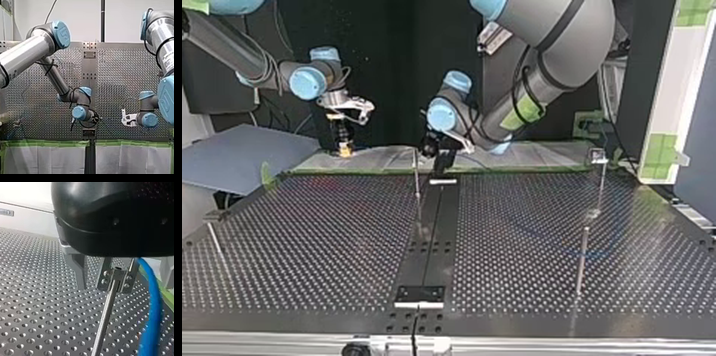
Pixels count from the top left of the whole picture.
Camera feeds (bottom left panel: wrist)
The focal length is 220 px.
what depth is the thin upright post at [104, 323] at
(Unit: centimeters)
19.1

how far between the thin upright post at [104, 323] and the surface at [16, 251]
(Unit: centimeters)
42.0

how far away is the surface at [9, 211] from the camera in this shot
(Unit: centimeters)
118.2

